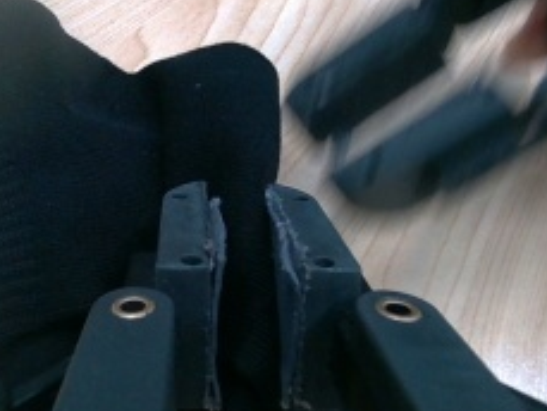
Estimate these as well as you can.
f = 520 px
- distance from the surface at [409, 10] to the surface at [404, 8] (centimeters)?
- It's about 0.2 centimeters.
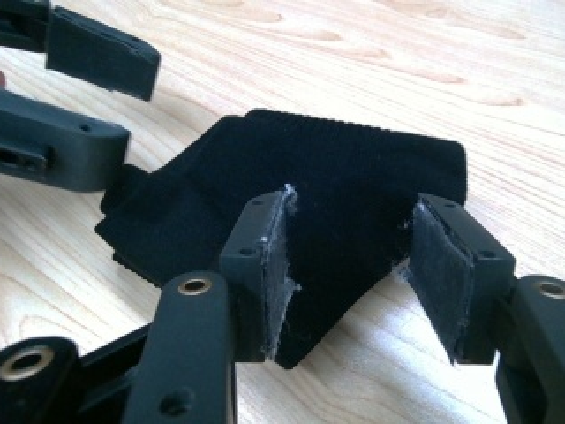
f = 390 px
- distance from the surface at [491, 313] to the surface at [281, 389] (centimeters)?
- It's about 8.1 centimeters.
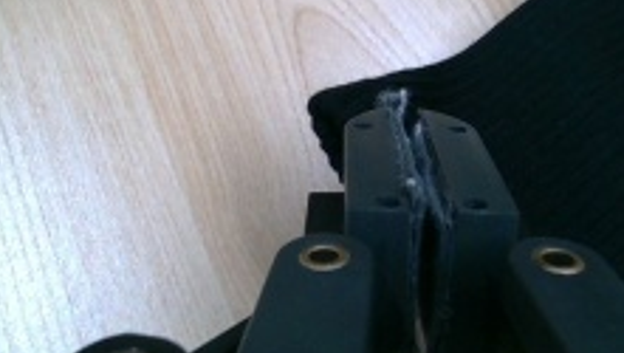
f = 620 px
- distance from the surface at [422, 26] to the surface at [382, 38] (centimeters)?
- It's about 1.2 centimeters.
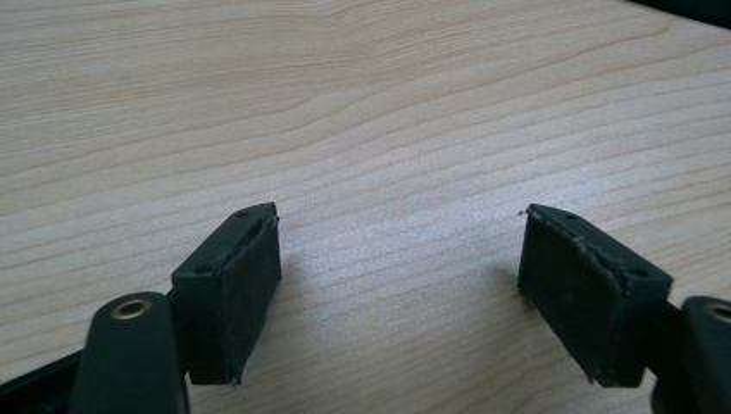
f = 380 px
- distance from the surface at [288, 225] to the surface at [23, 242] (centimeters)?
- It's about 7.9 centimeters.
